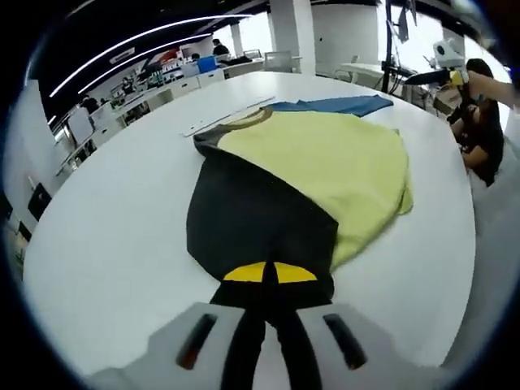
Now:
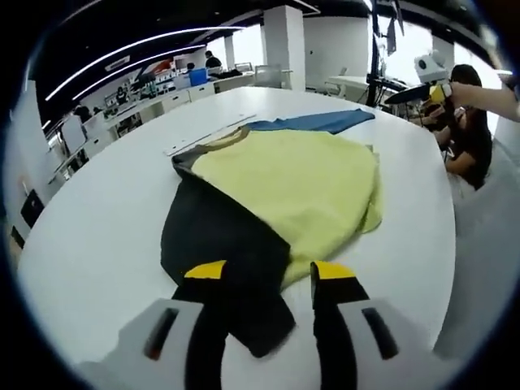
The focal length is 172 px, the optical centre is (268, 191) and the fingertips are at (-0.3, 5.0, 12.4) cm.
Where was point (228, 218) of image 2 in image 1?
[266, 195]
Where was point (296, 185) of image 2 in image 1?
[332, 165]
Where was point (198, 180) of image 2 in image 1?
[227, 156]
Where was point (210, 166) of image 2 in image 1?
[238, 144]
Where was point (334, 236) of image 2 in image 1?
[377, 217]
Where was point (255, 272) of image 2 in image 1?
[303, 253]
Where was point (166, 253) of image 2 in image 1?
[194, 238]
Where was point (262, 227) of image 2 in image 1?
[307, 202]
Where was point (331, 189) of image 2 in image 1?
[367, 170]
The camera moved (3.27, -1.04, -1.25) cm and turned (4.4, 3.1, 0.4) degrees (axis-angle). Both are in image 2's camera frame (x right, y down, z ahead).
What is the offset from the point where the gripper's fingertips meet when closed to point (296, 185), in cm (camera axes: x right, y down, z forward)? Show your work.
Match in image 1: (332, 165)
Lens distortion: too large to triangulate
Depth ≈ 22.6 cm
Right of the camera = (x - centre x) × depth / focal length = (296 - 268) × 22.6 / 172 = 3.7 cm
Down from the camera = (y - centre y) × depth / focal length = (185 - 191) × 22.6 / 172 = -0.8 cm
Offset = (right, down, depth) - fingertips = (3.7, -0.8, 22.6) - (-0.3, 5.0, 12.4) = (4.0, -5.8, 10.2) cm
Between the fingers? no
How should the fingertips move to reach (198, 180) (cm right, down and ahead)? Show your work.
Match in image 1: (227, 156)
Lens distortion: too large to triangulate
Depth ≈ 21.9 cm
Right of the camera ≈ -9.4 cm
Down from the camera ≈ -1.4 cm
Offset = (right, down, depth) - fingertips = (-9.4, -1.4, 21.9) - (-0.3, 5.0, 12.4) = (-9.1, -6.4, 9.5) cm
Between the fingers? no
